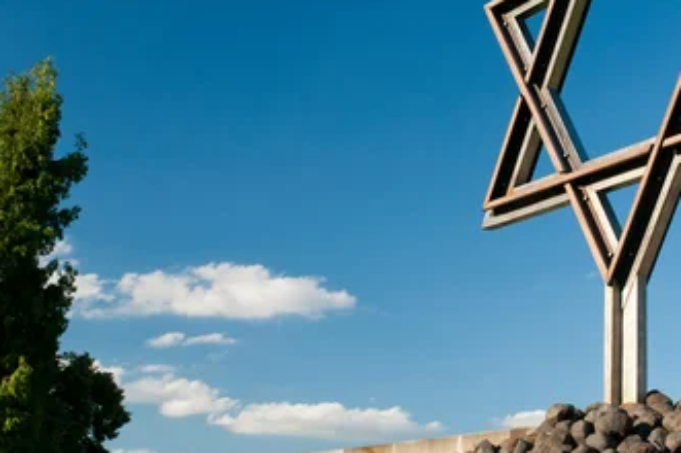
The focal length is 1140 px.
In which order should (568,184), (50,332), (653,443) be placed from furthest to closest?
(50,332), (568,184), (653,443)

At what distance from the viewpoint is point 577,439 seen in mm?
9755

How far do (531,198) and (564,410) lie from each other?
93.4 inches

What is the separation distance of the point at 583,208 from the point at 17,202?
12332mm

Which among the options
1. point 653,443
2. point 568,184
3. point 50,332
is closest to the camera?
point 653,443

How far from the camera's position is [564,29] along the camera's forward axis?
449 inches

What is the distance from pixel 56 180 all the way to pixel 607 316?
12920mm

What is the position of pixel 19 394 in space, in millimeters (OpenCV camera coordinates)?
(-5268, 2747, 19149)

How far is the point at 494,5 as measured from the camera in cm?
1236

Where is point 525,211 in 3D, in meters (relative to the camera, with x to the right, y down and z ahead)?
(1.94, -0.16, 11.85)

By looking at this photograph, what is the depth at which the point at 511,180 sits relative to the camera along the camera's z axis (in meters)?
12.1

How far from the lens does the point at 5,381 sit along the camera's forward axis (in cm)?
1915

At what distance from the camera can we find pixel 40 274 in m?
20.7

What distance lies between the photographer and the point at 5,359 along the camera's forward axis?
1995cm

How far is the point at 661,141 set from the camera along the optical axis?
10.2 m

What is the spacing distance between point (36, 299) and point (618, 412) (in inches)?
519

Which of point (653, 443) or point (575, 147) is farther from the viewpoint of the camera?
point (575, 147)

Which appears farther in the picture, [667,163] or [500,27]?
[500,27]

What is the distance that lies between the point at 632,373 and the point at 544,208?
6.64 feet

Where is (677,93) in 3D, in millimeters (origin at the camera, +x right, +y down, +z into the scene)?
(3029, -1189, 10052)

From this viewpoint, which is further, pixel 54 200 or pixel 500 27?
pixel 54 200

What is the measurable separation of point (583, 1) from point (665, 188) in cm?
229

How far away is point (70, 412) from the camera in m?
21.8
